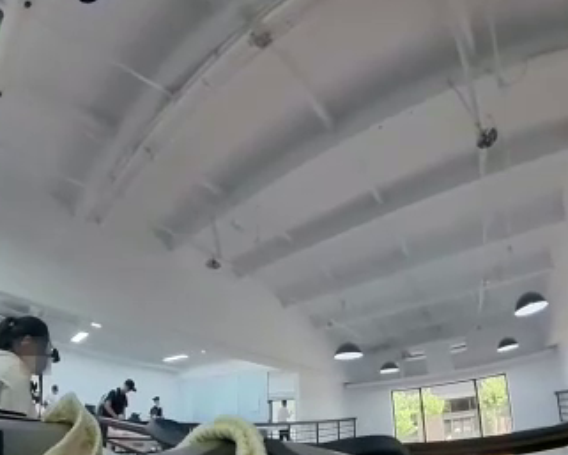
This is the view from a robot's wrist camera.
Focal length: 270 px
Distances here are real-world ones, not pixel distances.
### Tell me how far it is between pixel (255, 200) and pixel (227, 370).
My estimate is 16.0 feet.

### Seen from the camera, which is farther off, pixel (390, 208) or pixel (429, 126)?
Pixel (390, 208) is the more distant one.

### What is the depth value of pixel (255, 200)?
It's roughly 12.7 feet from the lens.

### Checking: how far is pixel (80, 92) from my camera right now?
Around 7.1 feet.

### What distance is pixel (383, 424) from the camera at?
21.3 feet from the camera.

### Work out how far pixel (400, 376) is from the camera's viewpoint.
Around 21.8 feet.

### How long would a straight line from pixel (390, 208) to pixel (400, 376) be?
Somewhere around 18.3 feet.

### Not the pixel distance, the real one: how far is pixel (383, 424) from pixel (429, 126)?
~26.3 feet

